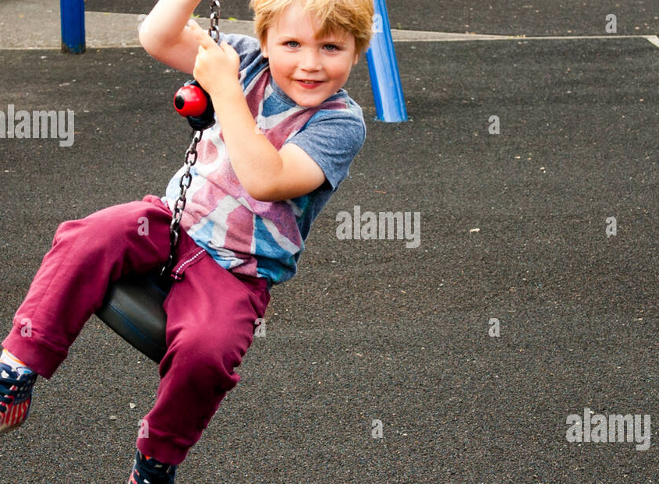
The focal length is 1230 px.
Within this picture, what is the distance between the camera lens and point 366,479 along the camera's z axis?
164 inches

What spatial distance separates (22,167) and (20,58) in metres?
3.13

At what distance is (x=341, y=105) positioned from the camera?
119 inches

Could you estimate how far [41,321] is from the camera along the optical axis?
282 cm

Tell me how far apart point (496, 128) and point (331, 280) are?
302cm

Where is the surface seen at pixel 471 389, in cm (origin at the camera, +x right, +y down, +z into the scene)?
(56, 58, 482)

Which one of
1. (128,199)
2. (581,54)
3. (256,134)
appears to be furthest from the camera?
(581,54)

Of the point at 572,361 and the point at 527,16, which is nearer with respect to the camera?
the point at 572,361

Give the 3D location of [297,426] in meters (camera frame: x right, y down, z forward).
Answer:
(-0.12, 0.68, 4.53)

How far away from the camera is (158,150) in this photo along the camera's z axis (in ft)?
26.5

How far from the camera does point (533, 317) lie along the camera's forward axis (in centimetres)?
548

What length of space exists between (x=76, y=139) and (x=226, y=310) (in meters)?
5.73

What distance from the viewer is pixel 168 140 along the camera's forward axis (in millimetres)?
8297

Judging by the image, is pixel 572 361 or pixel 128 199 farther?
pixel 128 199

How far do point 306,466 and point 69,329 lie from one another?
159 cm

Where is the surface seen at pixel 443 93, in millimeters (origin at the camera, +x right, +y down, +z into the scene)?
(879, -1143, 9447)

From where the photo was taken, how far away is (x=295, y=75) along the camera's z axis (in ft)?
9.39

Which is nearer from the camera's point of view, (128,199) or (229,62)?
(229,62)

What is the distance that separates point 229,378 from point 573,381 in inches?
94.5

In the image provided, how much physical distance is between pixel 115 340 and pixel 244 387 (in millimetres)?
725

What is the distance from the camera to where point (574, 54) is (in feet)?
35.2

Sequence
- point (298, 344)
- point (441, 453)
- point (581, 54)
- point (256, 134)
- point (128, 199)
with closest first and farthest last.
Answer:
1. point (256, 134)
2. point (441, 453)
3. point (298, 344)
4. point (128, 199)
5. point (581, 54)

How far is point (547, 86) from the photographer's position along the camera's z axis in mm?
9688
